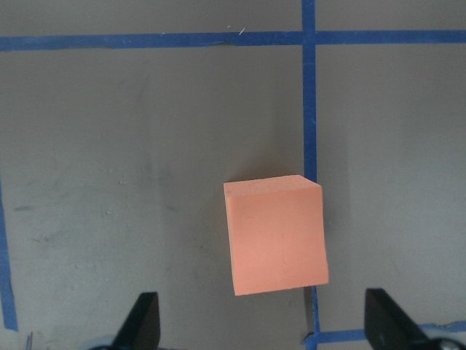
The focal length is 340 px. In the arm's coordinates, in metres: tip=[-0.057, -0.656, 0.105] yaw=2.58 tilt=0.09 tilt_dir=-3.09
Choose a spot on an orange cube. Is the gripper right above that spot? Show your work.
Orange cube: at (274, 213)
Spot straight below the gripper: (249, 268)
Gap right in the picture ≈ 0.014 m
Gap up in the picture ≈ 0.034 m
Picture right, in the arm's axes = (cos(yaw), sin(yaw)) = (cos(2.58), sin(2.58)) = (-0.846, 0.533)
Picture up, in the arm's axes = (-sin(yaw), cos(yaw)) = (-0.533, -0.846)
Move = gap right * picture right + gap up * picture up = 0.014 * (-0.846, 0.533) + 0.034 * (-0.533, -0.846) = (-0.030, -0.021) m
Goal = tip + move = (-0.057, -0.656) + (-0.030, -0.021) = (-0.087, -0.677) m
Distance to move = sqrt((-0.030)^2 + (-0.021)^2) = 0.037 m
Lined up (within 0.02 m)? 0.037 >= 0.02, so no
